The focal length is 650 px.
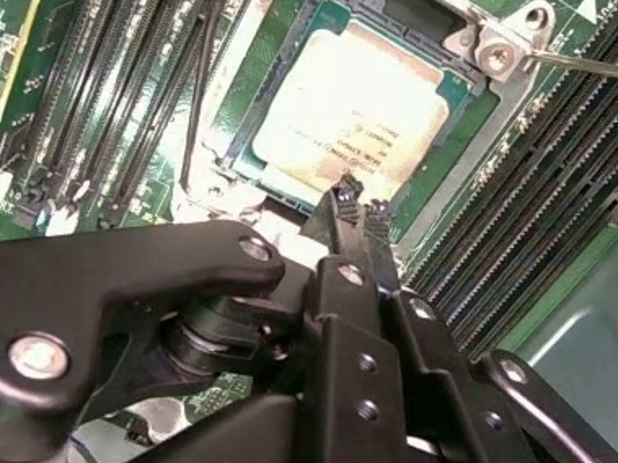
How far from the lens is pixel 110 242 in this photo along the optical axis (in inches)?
3.79

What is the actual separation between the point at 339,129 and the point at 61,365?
4.63 inches

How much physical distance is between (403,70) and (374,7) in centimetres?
1.7

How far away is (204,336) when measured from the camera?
0.364 feet

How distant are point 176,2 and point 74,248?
96 mm

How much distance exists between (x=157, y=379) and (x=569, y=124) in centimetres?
13.4

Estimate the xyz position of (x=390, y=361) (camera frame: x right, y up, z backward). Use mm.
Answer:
(13, -20, -100)

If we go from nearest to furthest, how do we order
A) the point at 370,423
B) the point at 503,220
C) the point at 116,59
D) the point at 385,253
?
the point at 370,423
the point at 385,253
the point at 116,59
the point at 503,220

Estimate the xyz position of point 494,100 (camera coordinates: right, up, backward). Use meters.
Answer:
(0.050, 0.035, -0.178)

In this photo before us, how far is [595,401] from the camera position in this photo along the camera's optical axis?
7.02 inches

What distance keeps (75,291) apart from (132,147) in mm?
107

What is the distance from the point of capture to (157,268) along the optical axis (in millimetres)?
97

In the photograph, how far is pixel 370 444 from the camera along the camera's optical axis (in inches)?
3.06

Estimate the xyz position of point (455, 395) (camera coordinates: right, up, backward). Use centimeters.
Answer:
(2.3, -2.5, -9.9)

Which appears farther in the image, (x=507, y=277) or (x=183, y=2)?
(x=507, y=277)

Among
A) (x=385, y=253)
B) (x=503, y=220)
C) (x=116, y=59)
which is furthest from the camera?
(x=503, y=220)

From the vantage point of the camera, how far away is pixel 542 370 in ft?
0.673

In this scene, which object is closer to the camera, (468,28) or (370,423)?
(370,423)

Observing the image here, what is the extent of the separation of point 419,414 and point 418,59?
96 millimetres

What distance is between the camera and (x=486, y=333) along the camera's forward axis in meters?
0.211

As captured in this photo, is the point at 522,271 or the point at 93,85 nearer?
the point at 93,85

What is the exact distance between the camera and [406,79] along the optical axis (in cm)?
16.8

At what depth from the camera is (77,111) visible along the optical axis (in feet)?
0.582
